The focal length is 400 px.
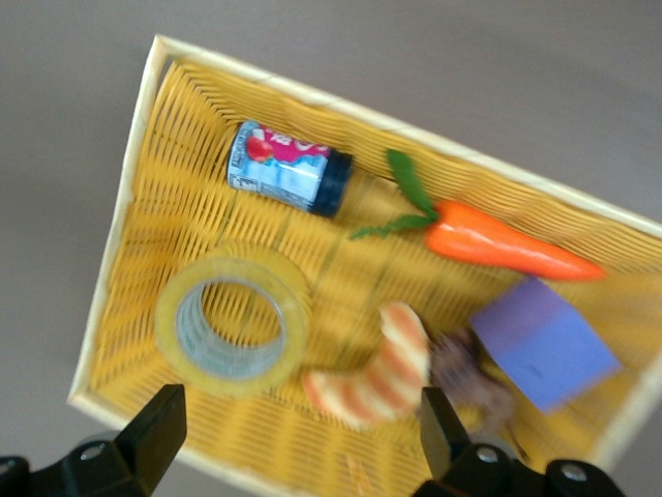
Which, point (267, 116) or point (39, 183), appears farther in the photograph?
point (39, 183)

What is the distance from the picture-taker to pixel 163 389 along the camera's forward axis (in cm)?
14.1

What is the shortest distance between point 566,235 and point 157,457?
0.922 ft

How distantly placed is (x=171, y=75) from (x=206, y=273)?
13.0 centimetres

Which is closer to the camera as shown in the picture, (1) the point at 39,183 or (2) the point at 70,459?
(2) the point at 70,459

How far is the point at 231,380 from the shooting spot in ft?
0.997

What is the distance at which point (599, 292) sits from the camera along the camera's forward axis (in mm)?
311

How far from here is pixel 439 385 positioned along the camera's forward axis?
31.1 cm

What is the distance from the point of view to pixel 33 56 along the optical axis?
0.300 meters

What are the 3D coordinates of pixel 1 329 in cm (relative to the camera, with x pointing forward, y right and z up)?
(35.6, -29.8, -7.1)

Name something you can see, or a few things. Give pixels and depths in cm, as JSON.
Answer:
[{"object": "brown twig-like toy", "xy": [468, 379], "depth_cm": 30.9}]

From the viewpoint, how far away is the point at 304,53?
0.951ft

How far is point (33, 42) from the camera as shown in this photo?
0.298m

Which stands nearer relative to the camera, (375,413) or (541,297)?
(541,297)

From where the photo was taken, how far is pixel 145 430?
0.386ft

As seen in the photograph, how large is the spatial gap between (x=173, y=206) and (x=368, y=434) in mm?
256

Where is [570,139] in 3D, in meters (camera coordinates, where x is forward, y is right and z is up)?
(0.294, 0.176, 0.082)

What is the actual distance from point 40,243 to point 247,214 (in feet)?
0.595
